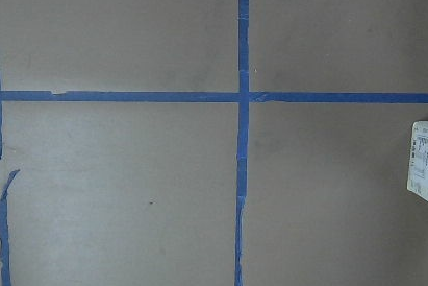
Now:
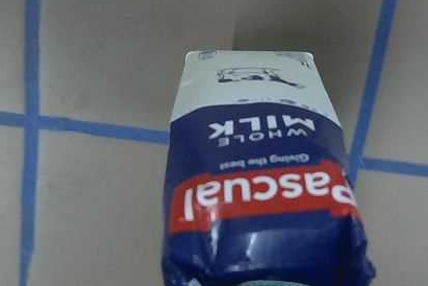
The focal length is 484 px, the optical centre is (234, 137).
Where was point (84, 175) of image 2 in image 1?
[281, 133]
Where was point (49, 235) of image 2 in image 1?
[257, 182]
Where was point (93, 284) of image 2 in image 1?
[290, 219]
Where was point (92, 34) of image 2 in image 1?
[282, 30]
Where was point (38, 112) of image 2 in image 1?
[247, 89]
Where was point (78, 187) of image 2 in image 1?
[277, 142]
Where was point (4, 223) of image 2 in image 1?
[225, 177]
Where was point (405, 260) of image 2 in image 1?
out of view
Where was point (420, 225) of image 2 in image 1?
out of view
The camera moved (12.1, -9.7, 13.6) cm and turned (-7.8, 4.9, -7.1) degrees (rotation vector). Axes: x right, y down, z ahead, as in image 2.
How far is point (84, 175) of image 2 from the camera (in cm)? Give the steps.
Same point in image 1: (281, 133)
Lens distortion: small
With the camera's turn undone = (281, 133) rotated by (7.8, -4.9, 7.1) degrees = (244, 70)
Disparity in x = 244 − 84 = 160 px
Pixels from centre = 244 − 234 = 10 px
Depth = (focal length × move right − pixels from centre × move ahead) ÷ disparity = (484 × 12.1 − 10 × 13.6) ÷ 160 = (5856.4 − 136) ÷ 160 = 5720.4 ÷ 160 = 35.8 cm
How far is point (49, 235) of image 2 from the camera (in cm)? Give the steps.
Same point in image 1: (257, 182)
Lens distortion: small
With the camera's turn undone = (257, 182) rotated by (7.8, -4.9, 7.1) degrees = (214, 116)
Disparity in x = 214 − 49 = 165 px
Pixels from centre = 214 − 234 = -20 px
Depth = (focal length × move right − pixels from centre × move ahead) ÷ disparity = (484 × 12.1 − (-20) × 13.6) ÷ 165 = (5856.4 − (-272)) ÷ 165 = 6128.4 ÷ 165 = 37.1 cm
